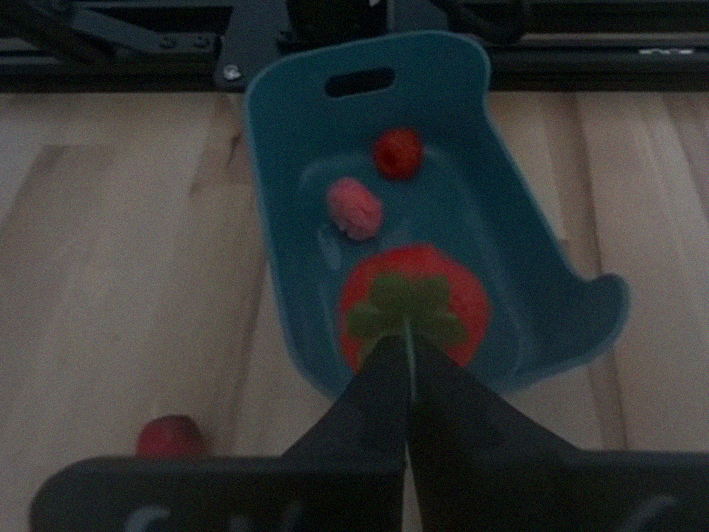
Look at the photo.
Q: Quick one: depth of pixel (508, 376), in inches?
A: 7.3 inches
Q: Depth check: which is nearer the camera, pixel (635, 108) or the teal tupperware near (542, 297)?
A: the teal tupperware near (542, 297)
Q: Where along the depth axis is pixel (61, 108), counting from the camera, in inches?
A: 11.3 inches
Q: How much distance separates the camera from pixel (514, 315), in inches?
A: 7.7 inches
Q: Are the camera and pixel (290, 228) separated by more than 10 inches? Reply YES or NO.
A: NO
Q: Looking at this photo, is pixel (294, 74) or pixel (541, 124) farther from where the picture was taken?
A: pixel (541, 124)
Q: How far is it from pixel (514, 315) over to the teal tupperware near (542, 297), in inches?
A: 0.6 inches
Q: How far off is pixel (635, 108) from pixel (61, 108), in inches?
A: 13.2 inches
